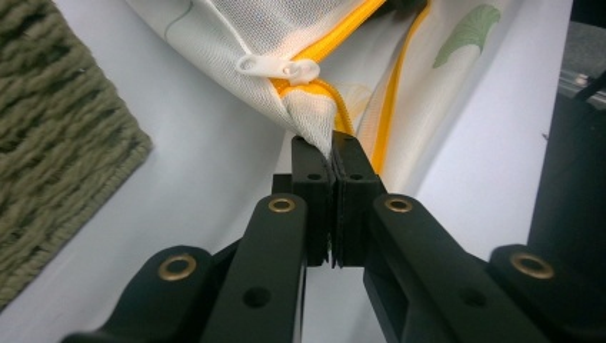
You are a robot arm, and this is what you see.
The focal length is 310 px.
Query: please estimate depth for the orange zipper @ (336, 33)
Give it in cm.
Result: Estimated at 11.0 cm.
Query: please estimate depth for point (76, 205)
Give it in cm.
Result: Estimated at 12.6 cm.
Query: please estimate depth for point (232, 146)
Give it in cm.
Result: Estimated at 15.8 cm.
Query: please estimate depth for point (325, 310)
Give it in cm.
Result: Estimated at 12.4 cm.
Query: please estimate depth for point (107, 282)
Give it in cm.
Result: Estimated at 12.5 cm.
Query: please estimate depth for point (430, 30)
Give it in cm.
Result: Estimated at 19.1 cm.
